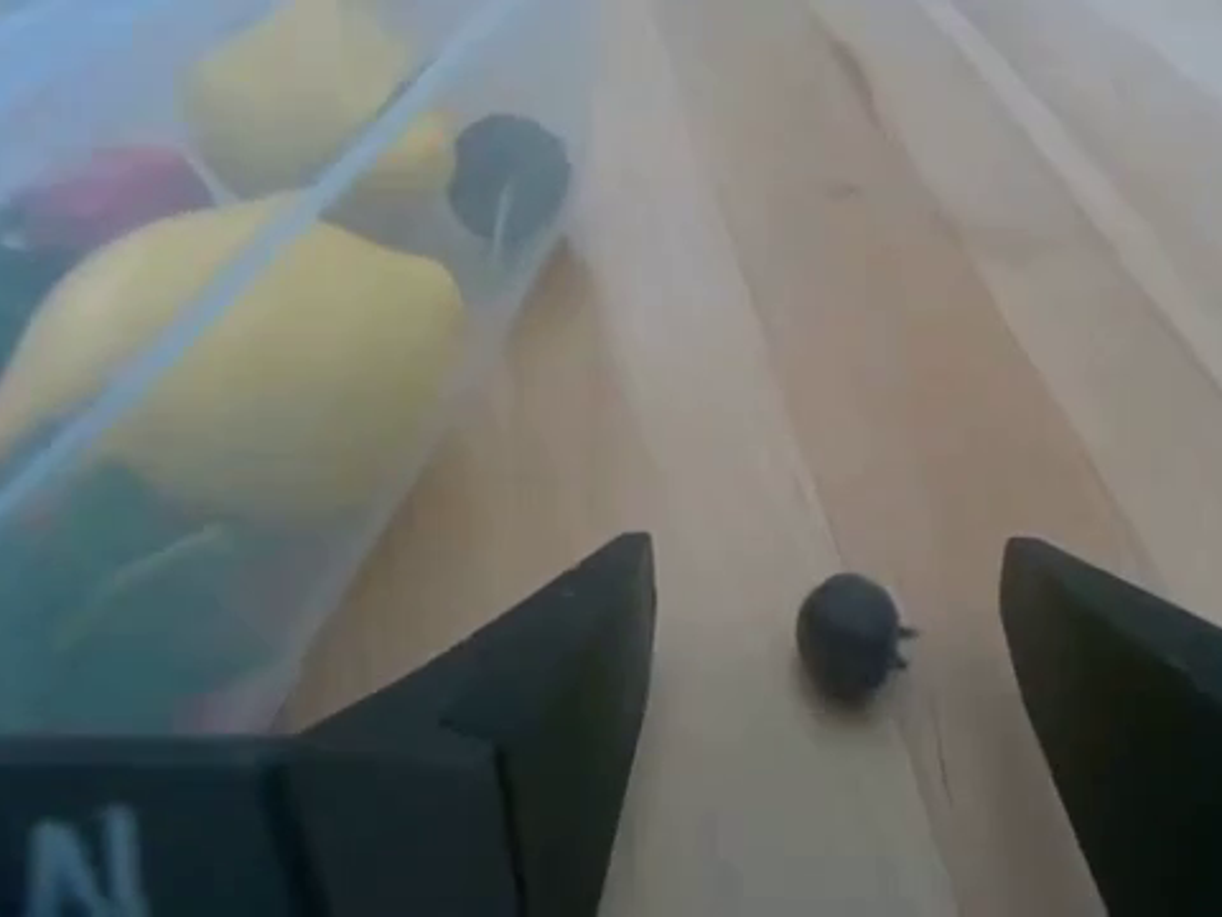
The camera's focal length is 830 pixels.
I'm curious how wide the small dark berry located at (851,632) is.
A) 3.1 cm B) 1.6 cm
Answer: B
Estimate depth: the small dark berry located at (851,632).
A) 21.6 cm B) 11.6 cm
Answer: B
